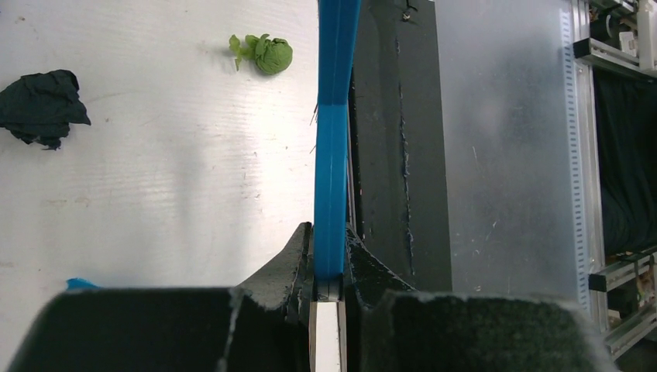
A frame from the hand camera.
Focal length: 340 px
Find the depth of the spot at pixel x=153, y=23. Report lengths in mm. 241
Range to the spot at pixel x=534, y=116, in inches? 20.6
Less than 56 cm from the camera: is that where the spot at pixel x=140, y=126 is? yes
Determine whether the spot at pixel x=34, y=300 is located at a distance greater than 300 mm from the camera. no
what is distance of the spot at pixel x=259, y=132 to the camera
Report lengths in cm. 28.3
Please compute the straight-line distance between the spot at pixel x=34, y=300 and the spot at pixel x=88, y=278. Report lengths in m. 0.028
